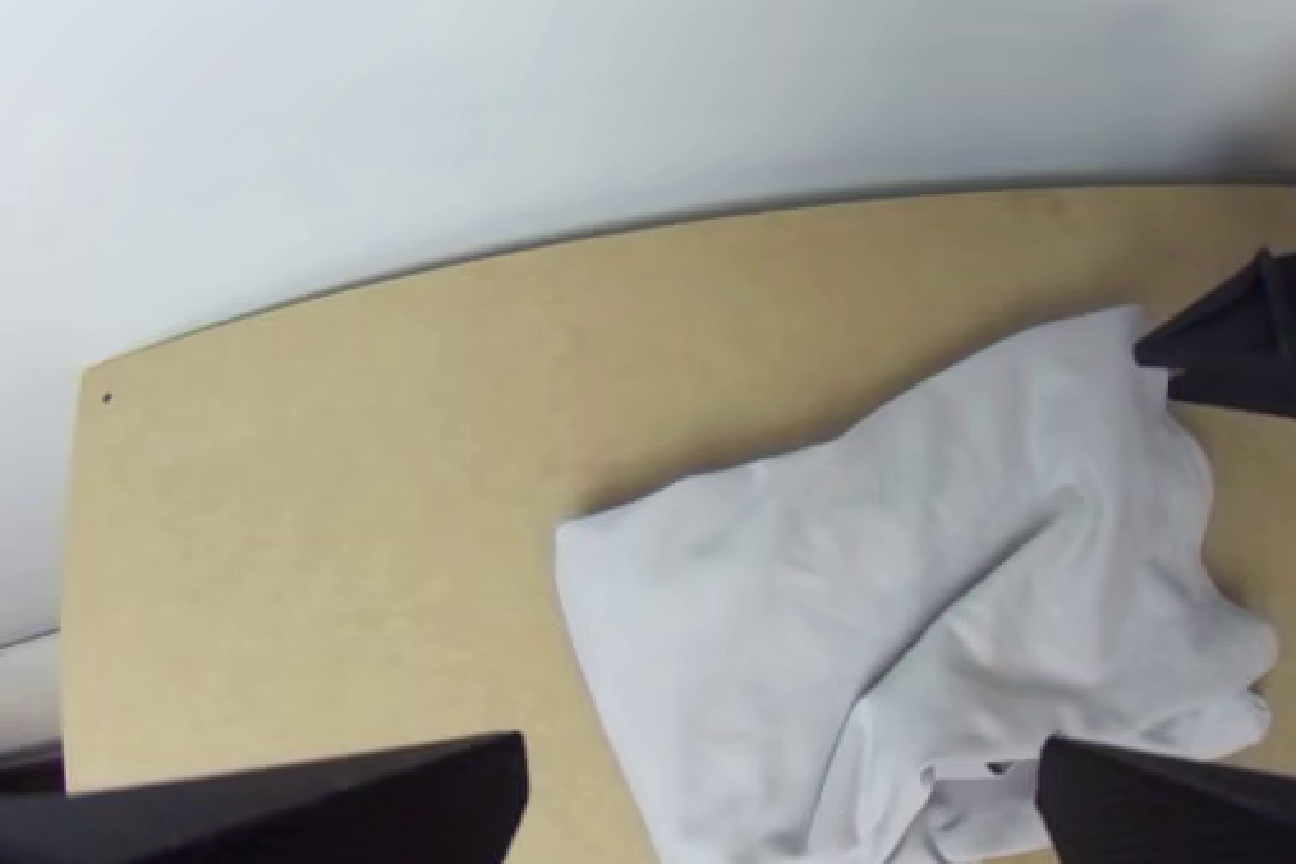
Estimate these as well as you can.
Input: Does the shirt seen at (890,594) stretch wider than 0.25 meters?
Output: no
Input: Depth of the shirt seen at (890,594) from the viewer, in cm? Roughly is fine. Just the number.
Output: 36
